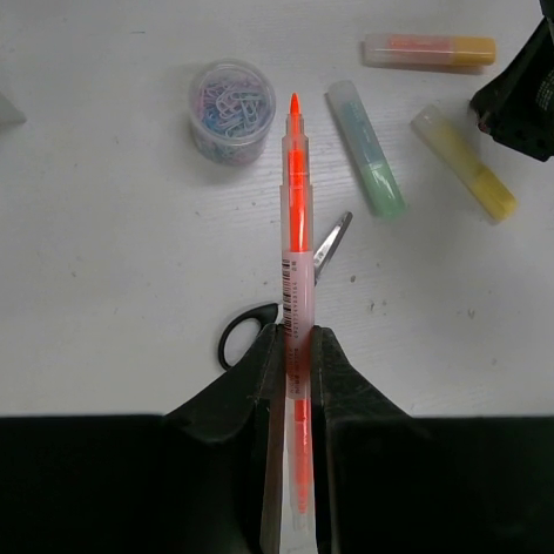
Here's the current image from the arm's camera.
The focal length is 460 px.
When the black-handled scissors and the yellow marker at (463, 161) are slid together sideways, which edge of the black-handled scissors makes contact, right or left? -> right
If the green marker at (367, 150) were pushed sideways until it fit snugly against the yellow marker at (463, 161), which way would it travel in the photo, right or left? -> right
